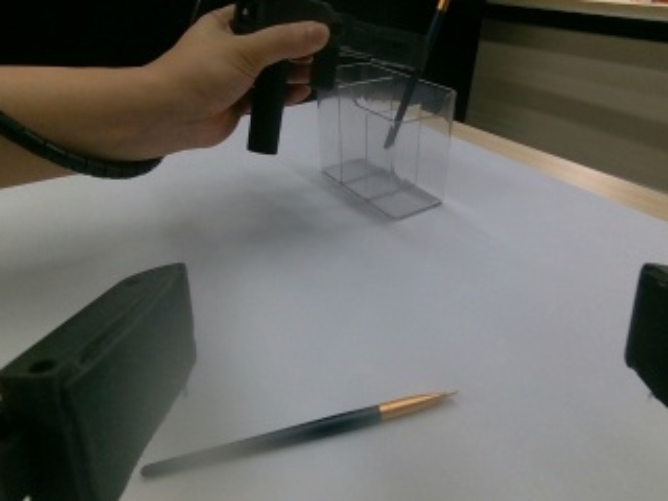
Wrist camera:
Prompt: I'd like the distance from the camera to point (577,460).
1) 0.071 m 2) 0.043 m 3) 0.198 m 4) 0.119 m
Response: 3

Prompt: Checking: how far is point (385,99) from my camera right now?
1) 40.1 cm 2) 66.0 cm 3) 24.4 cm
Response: 1

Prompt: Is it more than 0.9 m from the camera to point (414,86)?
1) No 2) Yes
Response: 1

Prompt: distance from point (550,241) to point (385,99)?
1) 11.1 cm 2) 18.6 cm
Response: 2

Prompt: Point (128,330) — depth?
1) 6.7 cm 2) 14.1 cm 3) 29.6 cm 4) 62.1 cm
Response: 1

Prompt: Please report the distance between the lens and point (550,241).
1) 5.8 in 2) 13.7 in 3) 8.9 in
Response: 2

